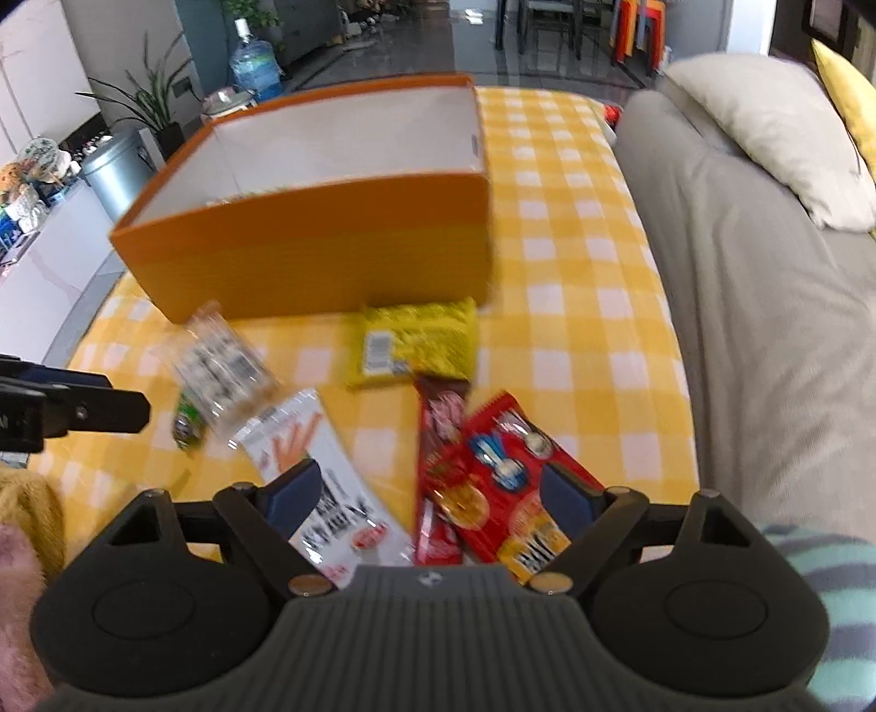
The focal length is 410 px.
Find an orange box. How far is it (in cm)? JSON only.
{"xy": [348, 196], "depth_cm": 22.4}
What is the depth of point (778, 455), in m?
0.28
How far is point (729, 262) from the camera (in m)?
0.40
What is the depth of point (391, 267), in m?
0.27
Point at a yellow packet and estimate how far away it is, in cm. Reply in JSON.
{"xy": [397, 342], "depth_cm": 27.5}
